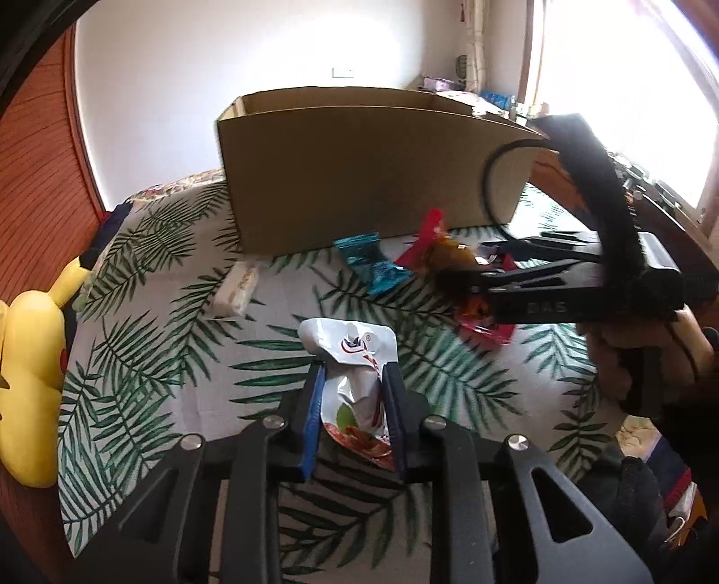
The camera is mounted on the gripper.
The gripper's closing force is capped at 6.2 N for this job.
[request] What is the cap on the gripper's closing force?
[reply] The closing force is capped at 6.2 N.
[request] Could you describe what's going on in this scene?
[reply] A dark two-jawed gripper reaches toward a shiny packet on a pale cloth printed with green leaves, while a second handheld gripper reaches in from the right toward a red packet. Other small wrapped items lie nearby in front of a cardboard box. A yellow plush-like figure sits at the left, and bright light comes through a window on the right.
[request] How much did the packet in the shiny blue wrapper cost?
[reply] I can't tell its price from the photo.
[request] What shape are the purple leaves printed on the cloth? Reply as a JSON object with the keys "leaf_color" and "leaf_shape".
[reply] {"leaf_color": "green, not purple", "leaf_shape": "palm-like fronds with long, narrow leaflets"}
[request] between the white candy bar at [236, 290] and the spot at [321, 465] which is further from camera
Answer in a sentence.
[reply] As for the white candy bar at [236, 290] and the spot at [321, 465], the farther away is the white candy bar at [236, 290].
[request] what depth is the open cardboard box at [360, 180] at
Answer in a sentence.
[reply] The distance from the camera to the open cardboard box at [360, 180] is 0.195 m.
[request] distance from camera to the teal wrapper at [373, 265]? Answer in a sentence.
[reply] The teal wrapper at [373, 265] has a depth from the camera of 0.199 m.
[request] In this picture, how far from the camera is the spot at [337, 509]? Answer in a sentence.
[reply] The spot at [337, 509] lies at roughly 0.103 m from the camera.
